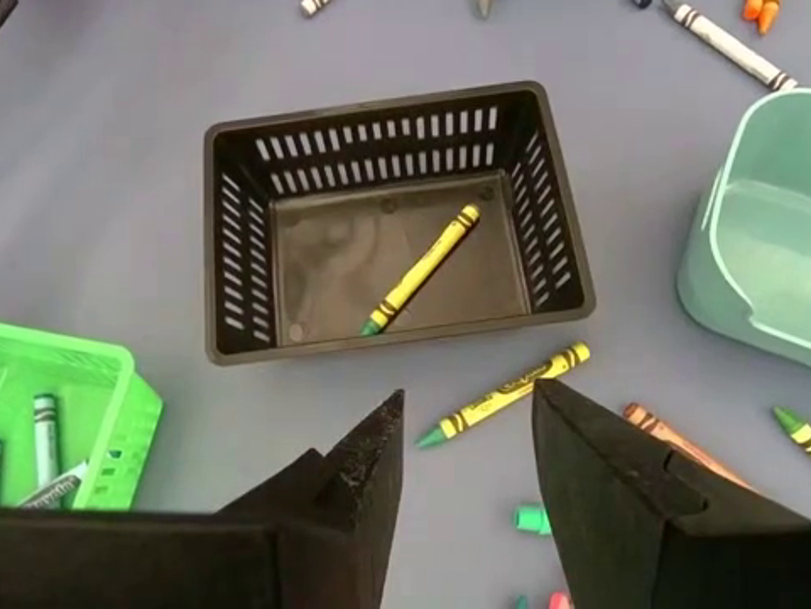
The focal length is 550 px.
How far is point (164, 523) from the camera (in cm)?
3.5
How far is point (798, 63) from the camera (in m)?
0.304
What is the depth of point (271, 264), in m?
0.281
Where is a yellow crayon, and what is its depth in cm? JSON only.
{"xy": [575, 356], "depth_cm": 25.8}
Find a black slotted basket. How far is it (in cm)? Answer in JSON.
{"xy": [342, 185], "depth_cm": 28.9}
